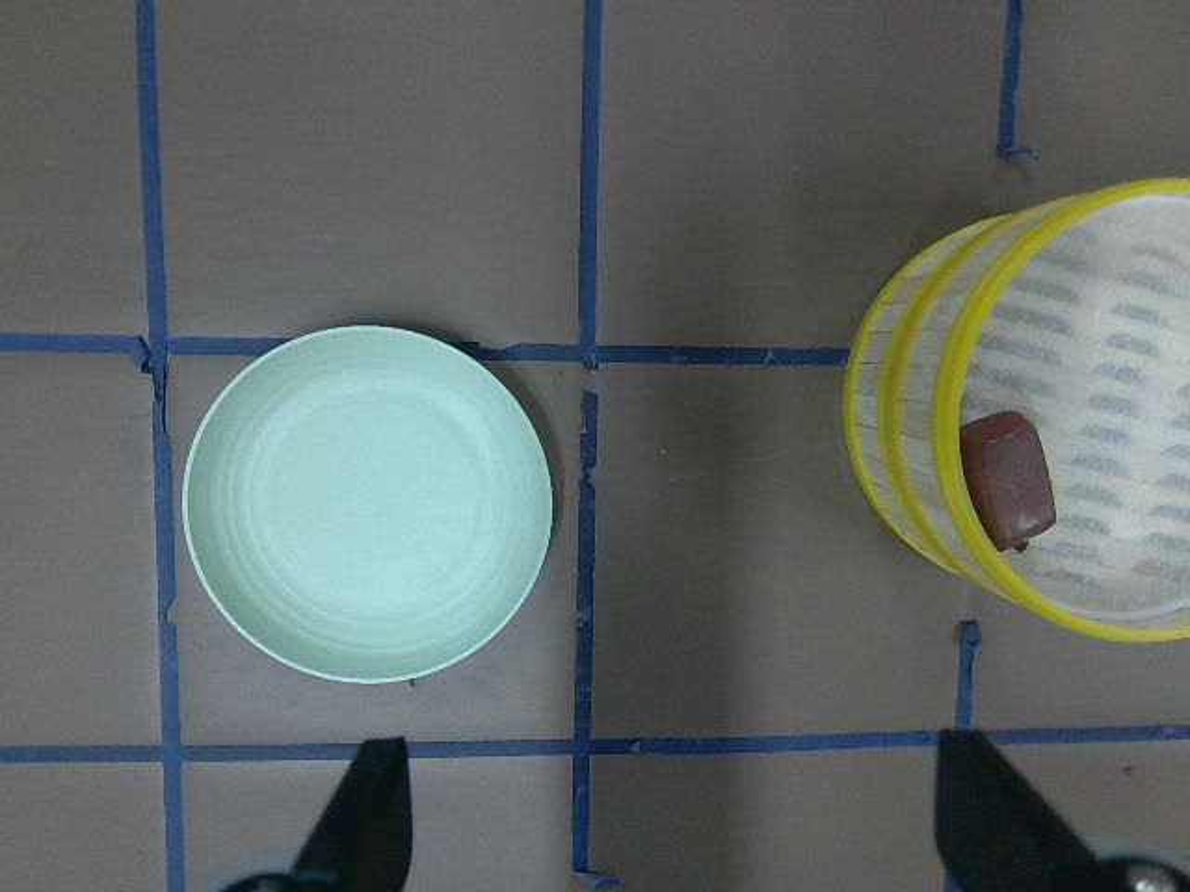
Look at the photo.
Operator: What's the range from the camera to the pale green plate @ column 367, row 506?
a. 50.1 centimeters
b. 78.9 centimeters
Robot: a
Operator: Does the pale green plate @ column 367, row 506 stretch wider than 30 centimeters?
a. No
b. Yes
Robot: a
